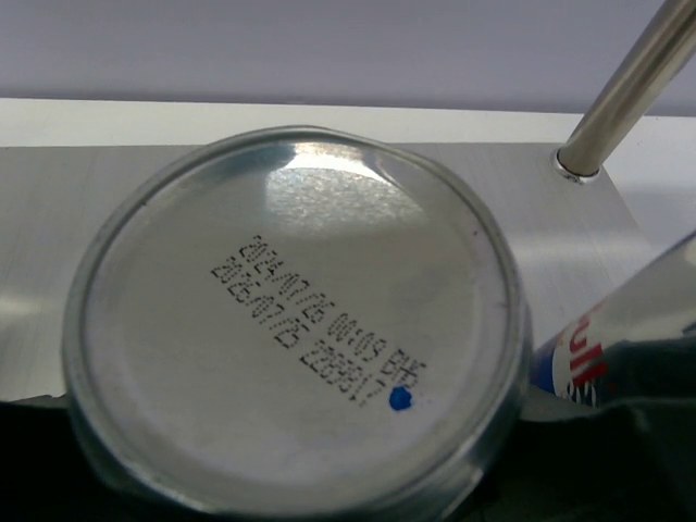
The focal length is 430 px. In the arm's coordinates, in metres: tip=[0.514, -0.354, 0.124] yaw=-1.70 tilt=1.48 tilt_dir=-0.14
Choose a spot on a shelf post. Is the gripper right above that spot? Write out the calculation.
Shelf post: at (625, 91)
Spot straight below the gripper: (320, 355)
Offset right in the picture: about 0.144 m
Offset up in the picture: about 0.126 m
Picture right, in the arm's axes = (cos(yaw), sin(yaw)) = (cos(-1.70), sin(-1.70)) = (-0.129, -0.992)
Picture up, in the arm's axes = (-sin(yaw), cos(yaw)) = (0.992, -0.129)
Move = offset right * picture right + offset up * picture up = 0.144 * (-0.129, -0.992) + 0.126 * (0.992, -0.129) = (0.106, -0.159) m
Target = tip + move = (0.514, -0.354) + (0.106, -0.159) = (0.620, -0.513) m
Length of the move = sqrt(0.106^2 + (-0.159)^2) = 0.191 m
Lined up (within 0.02 m)? 0.191 >= 0.02, so no
